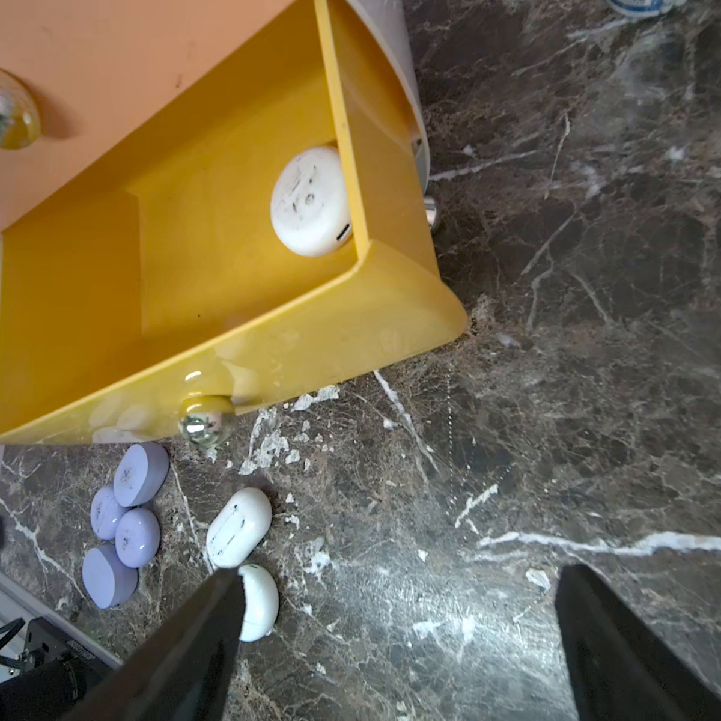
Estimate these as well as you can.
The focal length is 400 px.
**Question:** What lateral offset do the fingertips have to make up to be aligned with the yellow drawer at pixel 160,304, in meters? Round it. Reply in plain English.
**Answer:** The lateral move that lines the hand up with the yellow drawer at pixel 160,304 is 0.15 m left.

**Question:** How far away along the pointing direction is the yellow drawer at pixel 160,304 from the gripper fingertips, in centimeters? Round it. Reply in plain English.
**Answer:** Moving straight along its axis, the tool tip reaches the level of the yellow drawer at pixel 160,304 after 19 cm.

